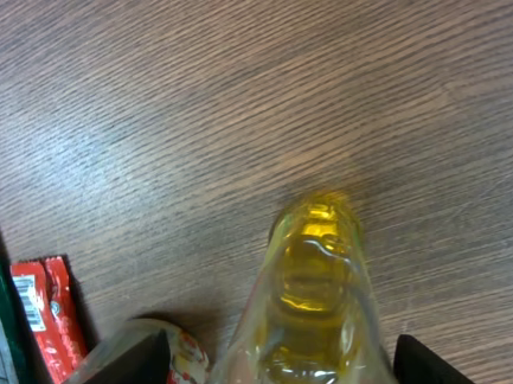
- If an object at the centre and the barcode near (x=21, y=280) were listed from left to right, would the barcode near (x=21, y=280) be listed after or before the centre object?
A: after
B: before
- B: before
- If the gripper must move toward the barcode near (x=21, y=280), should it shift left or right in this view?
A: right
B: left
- B: left
